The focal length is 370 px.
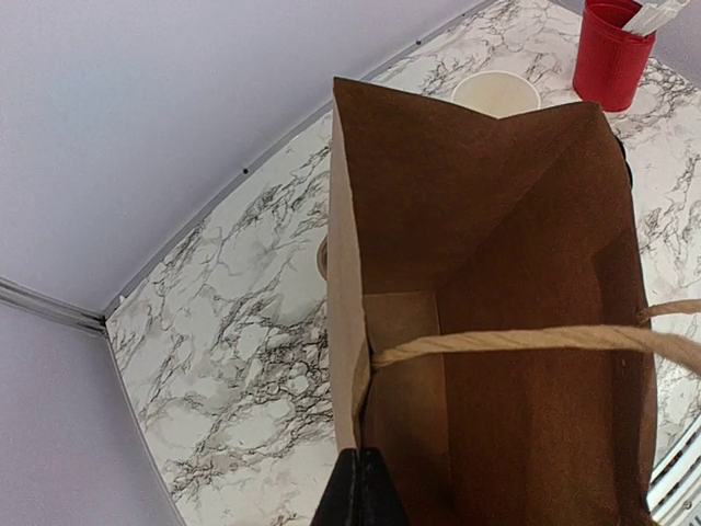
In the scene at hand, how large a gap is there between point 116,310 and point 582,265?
2.438ft

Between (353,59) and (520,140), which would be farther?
(353,59)

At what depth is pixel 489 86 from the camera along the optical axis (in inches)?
12.78

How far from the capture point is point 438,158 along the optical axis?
164 mm

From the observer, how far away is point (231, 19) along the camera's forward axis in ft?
1.351

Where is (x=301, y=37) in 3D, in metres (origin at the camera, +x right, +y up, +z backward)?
(-0.087, 0.363, -0.497)

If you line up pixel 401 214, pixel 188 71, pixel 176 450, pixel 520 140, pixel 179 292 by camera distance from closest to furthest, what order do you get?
pixel 520 140 → pixel 401 214 → pixel 188 71 → pixel 176 450 → pixel 179 292

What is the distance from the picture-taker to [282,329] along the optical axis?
48.2 cm

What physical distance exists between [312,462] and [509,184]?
15.17 inches

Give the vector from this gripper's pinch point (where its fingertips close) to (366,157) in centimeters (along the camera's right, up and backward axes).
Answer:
(0.3, 10.3, -6.7)

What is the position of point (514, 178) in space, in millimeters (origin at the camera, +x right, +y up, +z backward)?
(82, 48, -179)

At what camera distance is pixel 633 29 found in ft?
0.988

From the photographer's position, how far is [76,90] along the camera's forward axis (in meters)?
0.348

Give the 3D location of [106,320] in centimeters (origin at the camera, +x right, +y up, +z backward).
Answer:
(-50.9, -10.2, -63.1)

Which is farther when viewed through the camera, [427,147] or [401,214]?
[401,214]

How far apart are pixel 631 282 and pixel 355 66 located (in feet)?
1.989

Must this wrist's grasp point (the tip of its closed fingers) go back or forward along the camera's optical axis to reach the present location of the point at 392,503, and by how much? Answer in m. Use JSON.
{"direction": "back", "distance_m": 0.028}

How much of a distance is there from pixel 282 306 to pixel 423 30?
574 mm

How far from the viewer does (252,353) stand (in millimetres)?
484

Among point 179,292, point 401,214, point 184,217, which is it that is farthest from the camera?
point 184,217

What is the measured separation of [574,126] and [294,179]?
18.57 inches

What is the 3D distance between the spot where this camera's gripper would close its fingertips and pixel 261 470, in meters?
0.410

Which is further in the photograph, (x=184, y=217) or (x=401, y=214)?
(x=184, y=217)

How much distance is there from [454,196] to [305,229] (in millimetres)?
356

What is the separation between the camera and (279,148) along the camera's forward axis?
1.990 ft

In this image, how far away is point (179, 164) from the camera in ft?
1.762

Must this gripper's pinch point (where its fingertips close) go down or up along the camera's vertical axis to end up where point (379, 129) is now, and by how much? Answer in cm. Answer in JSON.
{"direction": "up", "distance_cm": 11.1}
